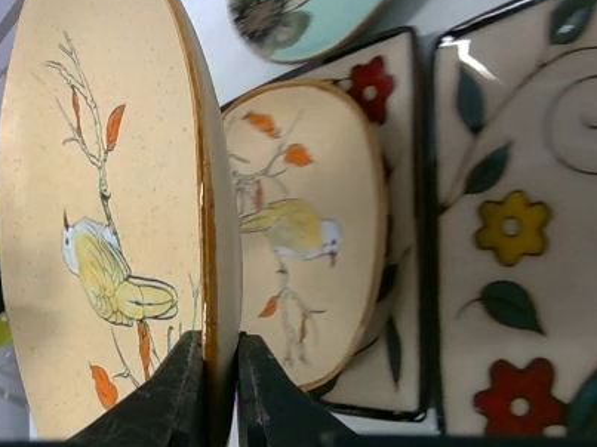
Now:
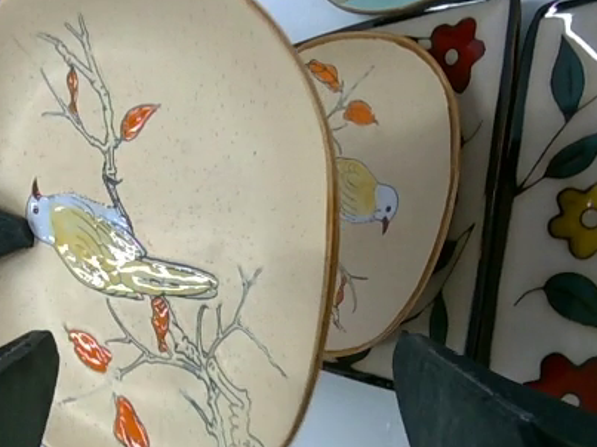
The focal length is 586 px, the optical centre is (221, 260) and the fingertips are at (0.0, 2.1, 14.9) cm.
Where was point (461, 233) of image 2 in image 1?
[400, 256]
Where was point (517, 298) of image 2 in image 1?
[458, 311]
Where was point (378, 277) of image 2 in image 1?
[332, 308]
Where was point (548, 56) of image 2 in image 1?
[450, 82]
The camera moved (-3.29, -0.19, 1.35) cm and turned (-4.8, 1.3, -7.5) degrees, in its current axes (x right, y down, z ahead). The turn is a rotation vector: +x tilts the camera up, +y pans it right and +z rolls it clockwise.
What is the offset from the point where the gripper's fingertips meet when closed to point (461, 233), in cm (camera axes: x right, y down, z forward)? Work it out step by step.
Match in image 1: (400, 256)
Lens distortion: small
Without the rotation = (400, 256) rotated by (4.8, -1.3, 7.5) degrees = (388, 230)
Shift in x = 388 - 461 = -73 px
Pixels from centre = 388 - 221 = 167 px
Depth = (focal length * move right - pixels from centre * move ahead) / shift = (586 * (-3.29) - 167 * 1.35) / (-73) = (-1927.94 - 225.45) / (-73) = -2153.39 / (-73) = 29.5 cm
Right of the camera = (x - centre x) * depth / focal length = (461 - 221) * 29.5 / 586 = 12.1 cm
Down from the camera = (y - centre y) * depth / focal length = (233 - 260) * 29.5 / 586 = -1.4 cm
Offset = (right, down, depth) - fingertips = (12.1, -1.4, 29.5) - (0.0, 2.1, 14.9) = (12.1, -3.5, 14.6) cm
Is that point where the fingertips would close? no
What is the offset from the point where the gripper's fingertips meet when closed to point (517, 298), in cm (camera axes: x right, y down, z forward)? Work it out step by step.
Match in image 1: (458, 311)
Lens distortion: small
Without the rotation = (458, 311) rotated by (4.8, -1.3, 7.5) degrees = (436, 291)
Shift in x = 436 - 517 = -81 px
Pixels from centre = 436 - 221 = 215 px
Depth = (focal length * move right - pixels from centre * move ahead) / shift = (586 * (-3.29) - 215 * 1.35) / (-81) = (-1927.94 - 290.25) / (-81) = -2218.19 / (-81) = 27.4 cm
Right of the camera ≈ 14.0 cm
Down from the camera ≈ 1.8 cm
Offset = (right, down, depth) - fingertips = (14.0, 1.8, 27.4) - (0.0, 2.1, 14.9) = (14.0, -0.3, 12.5) cm
Is that point where the fingertips would close? no
